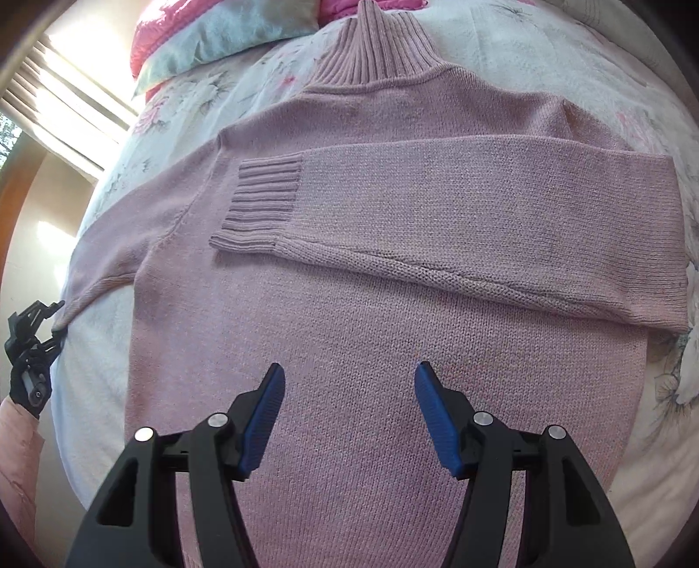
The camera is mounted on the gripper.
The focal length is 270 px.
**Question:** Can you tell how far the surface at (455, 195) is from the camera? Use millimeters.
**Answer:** ~153 millimeters

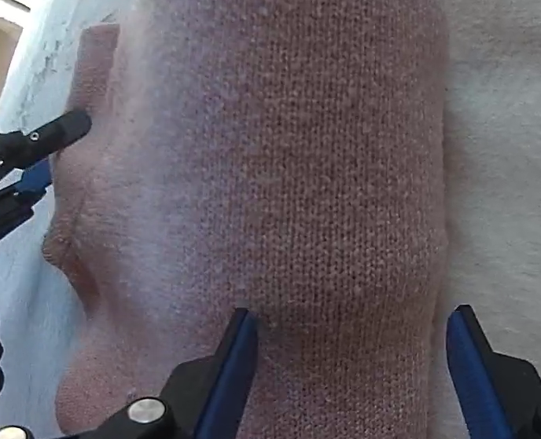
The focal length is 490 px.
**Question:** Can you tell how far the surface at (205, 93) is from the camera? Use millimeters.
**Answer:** ~136 millimeters

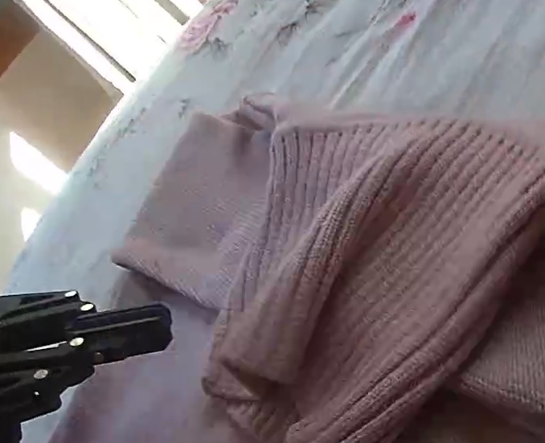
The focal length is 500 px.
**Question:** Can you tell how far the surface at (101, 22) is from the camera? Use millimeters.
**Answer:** ~1099 millimeters

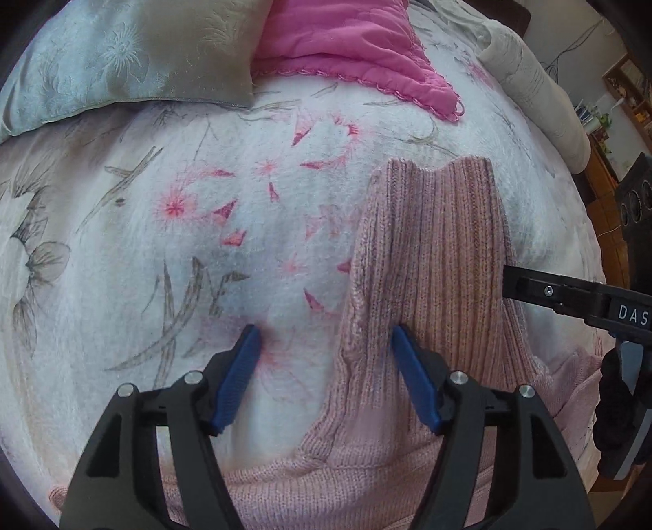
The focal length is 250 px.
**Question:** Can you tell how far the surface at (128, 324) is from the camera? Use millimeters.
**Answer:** ~83 millimeters

